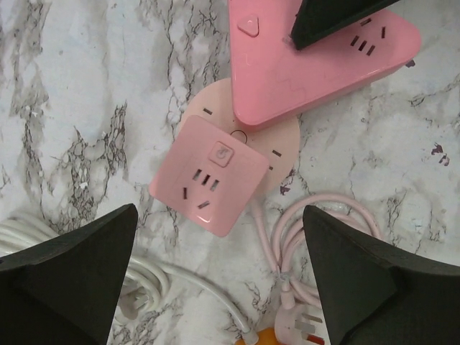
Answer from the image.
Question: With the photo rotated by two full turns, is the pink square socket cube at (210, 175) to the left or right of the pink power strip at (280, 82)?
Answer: Left.

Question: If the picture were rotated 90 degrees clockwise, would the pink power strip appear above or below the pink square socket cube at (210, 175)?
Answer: Below.

